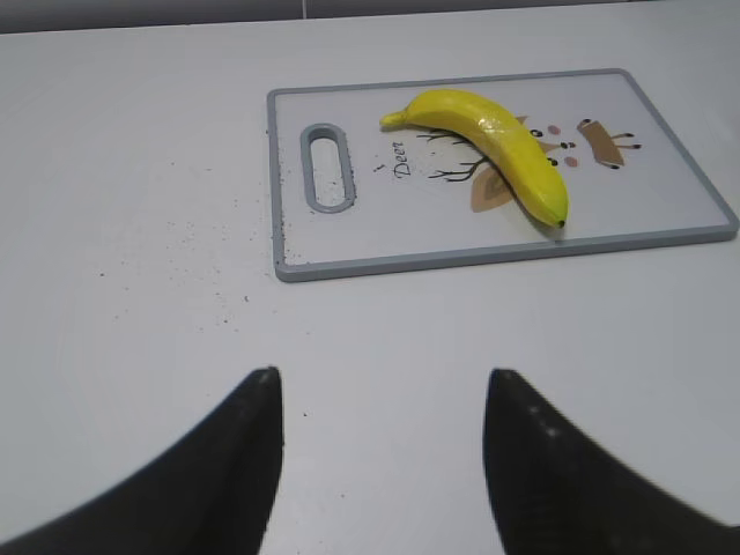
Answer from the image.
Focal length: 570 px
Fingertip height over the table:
22.0 cm
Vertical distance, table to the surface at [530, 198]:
2.5 cm
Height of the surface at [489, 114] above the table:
3.5 cm
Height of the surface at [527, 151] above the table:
3.4 cm
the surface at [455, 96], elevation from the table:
3.4 cm
